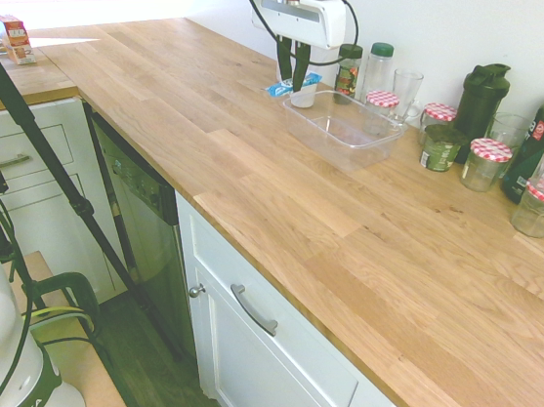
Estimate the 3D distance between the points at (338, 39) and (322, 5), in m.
0.058
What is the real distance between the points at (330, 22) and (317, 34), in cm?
3.6
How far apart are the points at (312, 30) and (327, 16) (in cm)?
4.6
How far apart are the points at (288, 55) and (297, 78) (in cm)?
4.6
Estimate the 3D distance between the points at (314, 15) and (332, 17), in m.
0.038
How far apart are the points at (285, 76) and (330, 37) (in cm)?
14.5
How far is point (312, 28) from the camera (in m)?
0.624
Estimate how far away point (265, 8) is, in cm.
67.6
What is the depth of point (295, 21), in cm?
64.1
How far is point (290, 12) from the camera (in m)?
0.643
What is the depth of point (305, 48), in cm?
66.3
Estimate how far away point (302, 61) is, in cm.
68.5
